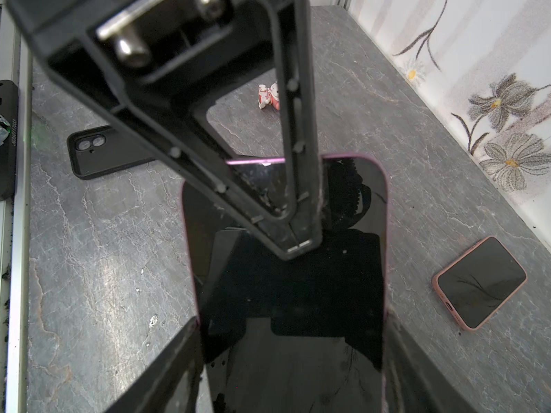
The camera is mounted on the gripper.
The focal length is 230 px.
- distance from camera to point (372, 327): 9 centimetres.
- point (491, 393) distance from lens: 27 centimetres.
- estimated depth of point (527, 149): 39 centimetres.
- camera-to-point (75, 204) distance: 32 centimetres.
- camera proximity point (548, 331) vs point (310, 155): Point (310, 155).
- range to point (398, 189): 39 centimetres.
